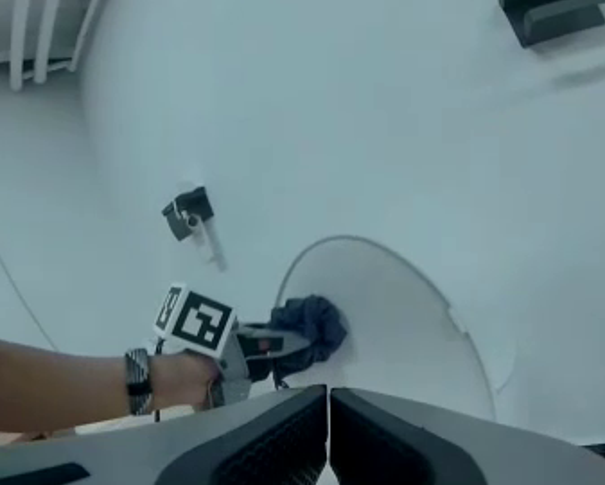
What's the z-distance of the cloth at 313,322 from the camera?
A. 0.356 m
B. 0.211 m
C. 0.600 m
A. 0.356 m
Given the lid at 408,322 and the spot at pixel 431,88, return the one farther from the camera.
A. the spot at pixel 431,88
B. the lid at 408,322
A. the spot at pixel 431,88
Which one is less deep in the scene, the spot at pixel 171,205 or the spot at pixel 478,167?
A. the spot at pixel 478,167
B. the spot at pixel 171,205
A. the spot at pixel 478,167
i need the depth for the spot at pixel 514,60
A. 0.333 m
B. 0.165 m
A. 0.333 m
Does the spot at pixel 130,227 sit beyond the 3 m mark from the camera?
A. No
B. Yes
A. No
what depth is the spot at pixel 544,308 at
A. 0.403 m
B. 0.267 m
A. 0.403 m
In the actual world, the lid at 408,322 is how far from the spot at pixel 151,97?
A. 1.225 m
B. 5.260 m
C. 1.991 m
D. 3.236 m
A. 1.225 m
